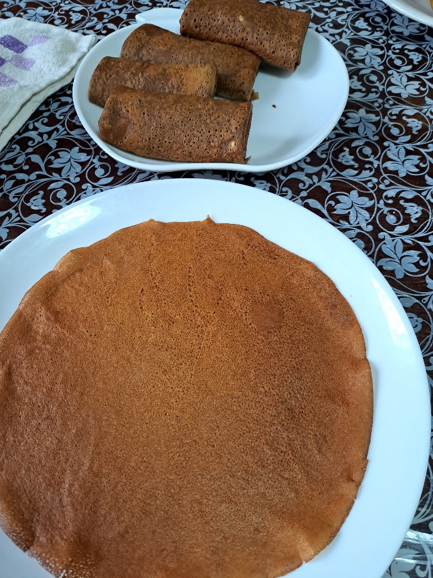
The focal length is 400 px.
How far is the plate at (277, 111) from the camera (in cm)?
35.1
